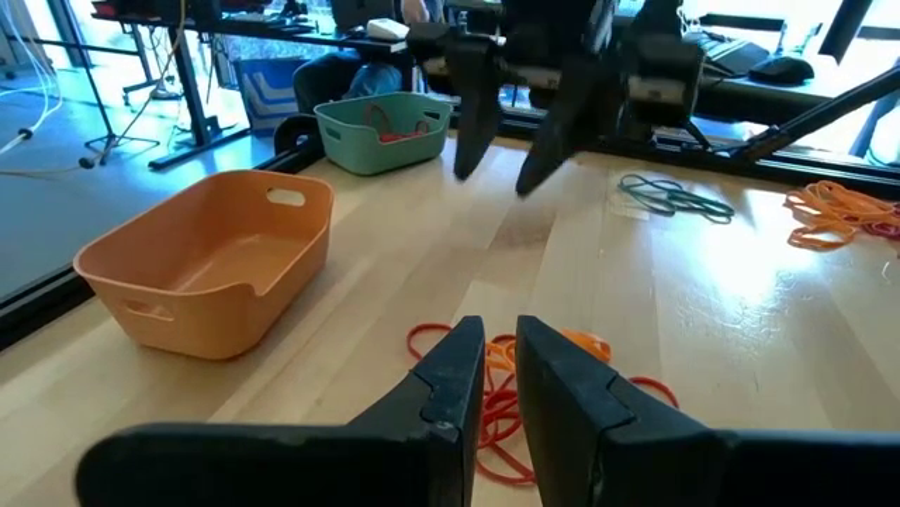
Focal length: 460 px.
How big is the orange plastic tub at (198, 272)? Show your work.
True size ≈ 15.0 cm
Opposite edges: (120, 323), (331, 205)
Size in the image = sqrt((331 - 120)^2 + (323 - 205)^2) = 242 px
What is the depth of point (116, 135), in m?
2.614
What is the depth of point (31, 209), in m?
1.951
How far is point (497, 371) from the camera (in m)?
0.274
